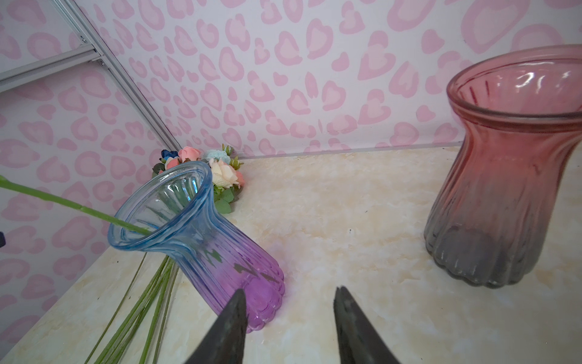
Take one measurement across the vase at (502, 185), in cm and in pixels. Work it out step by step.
Actual size: about 21.8 cm
Opposite edges: (487, 285), (524, 50)
Size in the image = sqrt((524 - 487)^2 + (285 - 50)^2) = 238 px
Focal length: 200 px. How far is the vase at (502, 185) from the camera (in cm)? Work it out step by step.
Distance = focal length * actual size / size in the image = 200 * 21.8 / 238 = 18.3 cm
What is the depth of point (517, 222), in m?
0.18
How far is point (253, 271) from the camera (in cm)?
25.2
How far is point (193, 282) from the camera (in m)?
0.22
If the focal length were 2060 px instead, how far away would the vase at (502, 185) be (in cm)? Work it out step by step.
Distance = focal length * actual size / size in the image = 2060 * 21.8 / 238 = 188.7 cm
